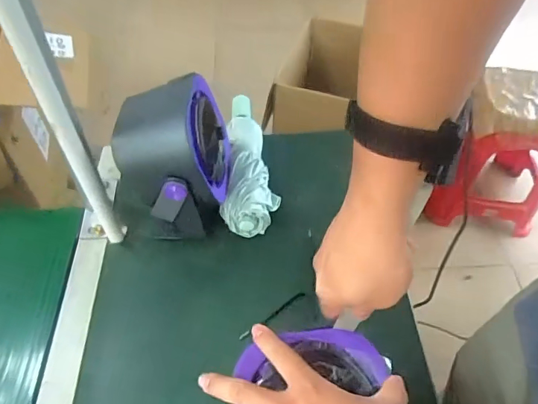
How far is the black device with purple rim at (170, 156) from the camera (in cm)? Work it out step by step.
Edge pixels: (186, 74), (186, 238)
Real size ≈ 21.7 cm
Size in the image = 238 - 74 = 164 px
Focal length ≈ 440 px
Depth = focal length · real size / size in the image = 440 · 21.7 / 164 = 58.2 cm
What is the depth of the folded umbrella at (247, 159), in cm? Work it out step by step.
Edge pixels: (248, 98), (237, 234)
Real size ≈ 21.1 cm
Size in the image = √((248 - 237)² + (234 - 98)²) = 136 px
Depth = focal length · real size / size in the image = 440 · 21.1 / 136 = 68.3 cm
